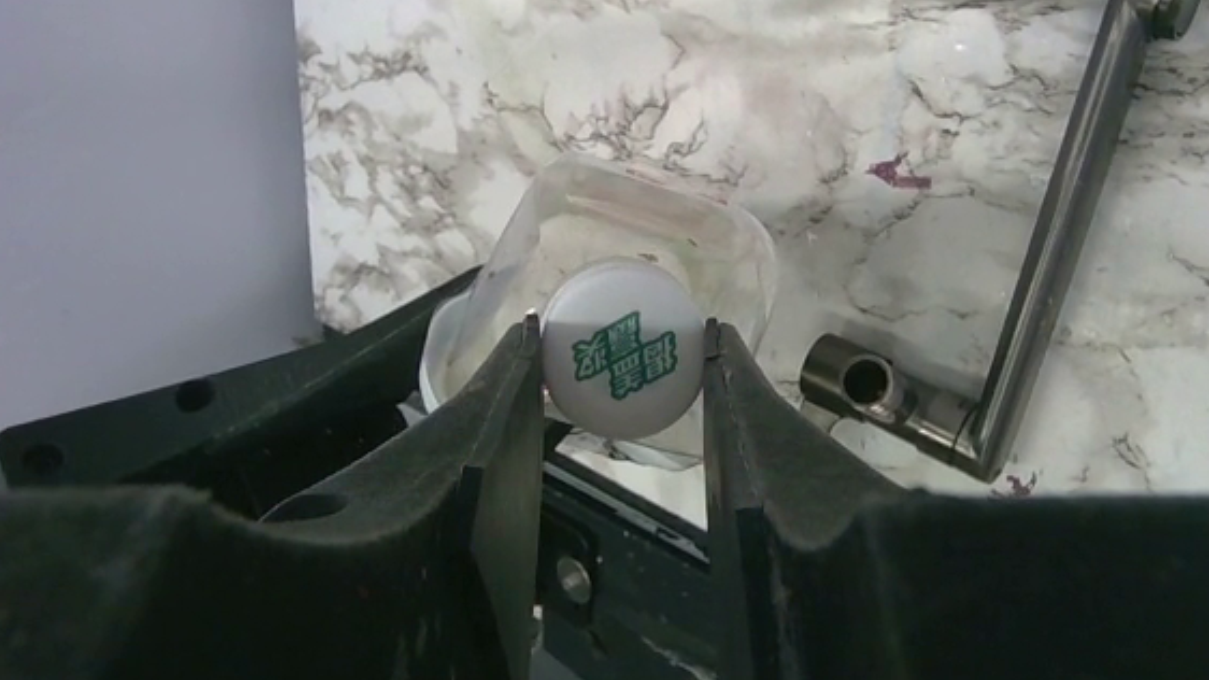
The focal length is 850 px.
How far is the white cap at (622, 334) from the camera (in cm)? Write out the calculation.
True size ≈ 3.1 cm
Opposite edges: (622, 259), (622, 437)
Size in pixels = 437 − 259 = 178 px
Depth = focal length × true size / size in pixels = 850 × 3.1 / 178 = 14.8 cm
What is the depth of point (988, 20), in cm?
30.9
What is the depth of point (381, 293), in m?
0.643
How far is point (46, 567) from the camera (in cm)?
3.3
